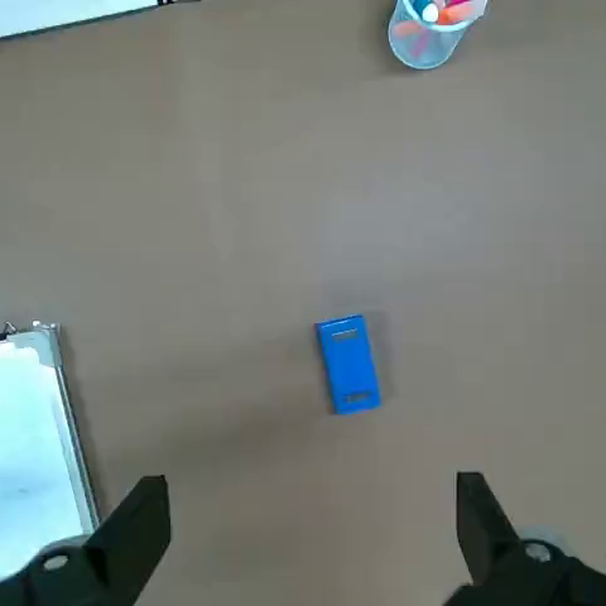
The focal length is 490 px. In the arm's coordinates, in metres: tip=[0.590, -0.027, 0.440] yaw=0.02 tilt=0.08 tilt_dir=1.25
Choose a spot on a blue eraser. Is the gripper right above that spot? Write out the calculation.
Blue eraser: at (344, 335)
Going straight down, the gripper lands at: (327, 340)
Error right in the image: about 0.018 m
Error up in the image: about 0.006 m
Image right, in the arm's axes = (cos(yaw), sin(yaw)) = (cos(0.02), sin(0.02)) = (1.000, 0.020)
Image up, in the arm's axes = (-sin(yaw), cos(yaw)) = (-0.020, 1.000)
Move = error right * image right + error up * image up = 0.018 * (1.000, 0.020) + 0.006 * (-0.020, 1.000) = (0.018, 0.006) m
Goal = tip + move = (0.590, -0.027) + (0.018, 0.006) = (0.608, -0.021) m
Distance to move = sqrt(0.018^2 + 0.006^2) = 0.019 m
Lined up (within 0.02 m)? 0.019 < 0.02, so yes
